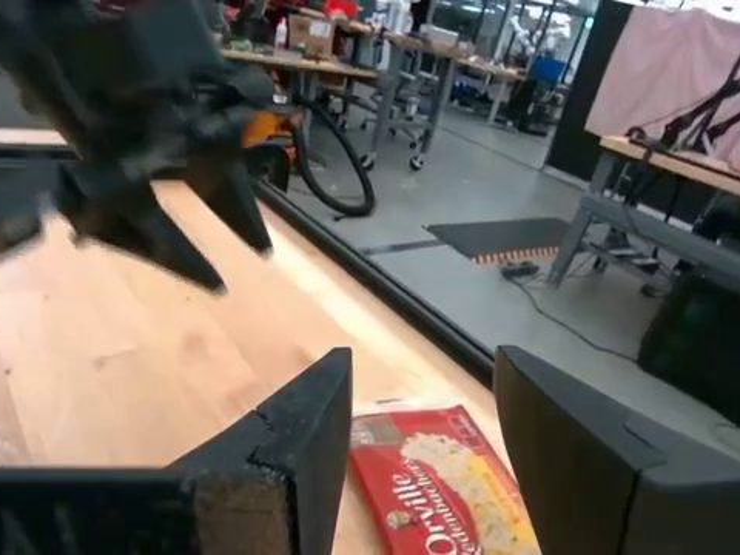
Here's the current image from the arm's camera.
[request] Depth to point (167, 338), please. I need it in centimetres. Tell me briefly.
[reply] The range from the camera to point (167, 338) is 36.3 cm.
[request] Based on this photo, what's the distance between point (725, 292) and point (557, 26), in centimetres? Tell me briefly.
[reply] In the real scene, point (725, 292) and point (557, 26) are separated by 451.0 cm, point to point.
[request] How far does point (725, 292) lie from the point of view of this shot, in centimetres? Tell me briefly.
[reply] The distance from the camera to point (725, 292) is 192.1 cm.
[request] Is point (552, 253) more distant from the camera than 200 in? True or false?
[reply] false
